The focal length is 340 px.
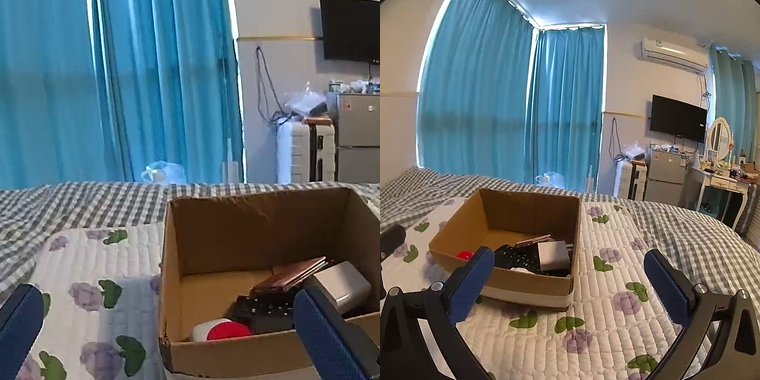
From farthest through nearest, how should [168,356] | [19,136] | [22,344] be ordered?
[19,136] > [168,356] > [22,344]

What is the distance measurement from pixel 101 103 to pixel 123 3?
0.727m

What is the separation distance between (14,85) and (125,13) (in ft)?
3.795

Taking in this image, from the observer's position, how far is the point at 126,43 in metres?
2.090

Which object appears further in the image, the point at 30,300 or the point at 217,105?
the point at 217,105

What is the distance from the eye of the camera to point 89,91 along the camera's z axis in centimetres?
197.9

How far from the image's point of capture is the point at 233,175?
7.487ft

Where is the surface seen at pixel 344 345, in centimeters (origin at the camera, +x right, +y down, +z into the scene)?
(4.0, 3.9, 7.2)

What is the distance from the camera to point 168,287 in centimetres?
26.9

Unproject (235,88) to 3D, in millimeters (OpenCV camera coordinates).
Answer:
(300, -660, 2112)

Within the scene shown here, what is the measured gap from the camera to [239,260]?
392mm

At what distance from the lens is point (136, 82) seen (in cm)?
216.7

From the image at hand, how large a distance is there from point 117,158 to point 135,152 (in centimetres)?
13.2

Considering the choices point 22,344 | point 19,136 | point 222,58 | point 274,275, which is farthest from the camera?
point 222,58

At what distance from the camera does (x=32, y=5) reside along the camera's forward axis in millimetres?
1293

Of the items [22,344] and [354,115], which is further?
[354,115]

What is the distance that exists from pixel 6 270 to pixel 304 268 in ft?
1.069

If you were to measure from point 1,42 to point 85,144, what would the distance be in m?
0.883

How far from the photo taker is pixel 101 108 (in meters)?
2.147

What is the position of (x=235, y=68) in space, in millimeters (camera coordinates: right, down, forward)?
(300, -782, 2067)

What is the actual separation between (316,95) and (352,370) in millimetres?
1868

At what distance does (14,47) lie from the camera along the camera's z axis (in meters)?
1.187

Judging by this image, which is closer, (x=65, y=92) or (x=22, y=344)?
(x=22, y=344)
